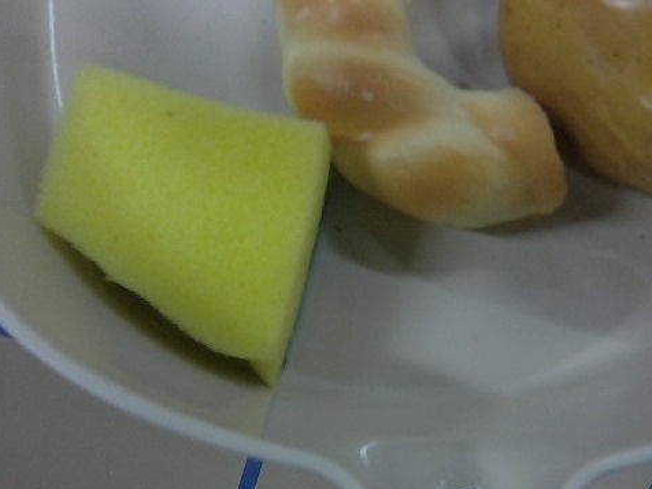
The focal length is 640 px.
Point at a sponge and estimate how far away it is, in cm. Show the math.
Location: (191, 195)
Opposite edges: (40, 188), (310, 257)
Size in pixels = sqrt((310 - 40)**2 + (257 - 188)**2) = 279 px
Real size ~ 6.1 cm
Depth = focal length * real size / size in pixels = 640 * 6.1 / 279 = 14.0 cm
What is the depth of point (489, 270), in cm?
18.2
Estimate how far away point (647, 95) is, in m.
0.152
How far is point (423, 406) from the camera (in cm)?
15.9
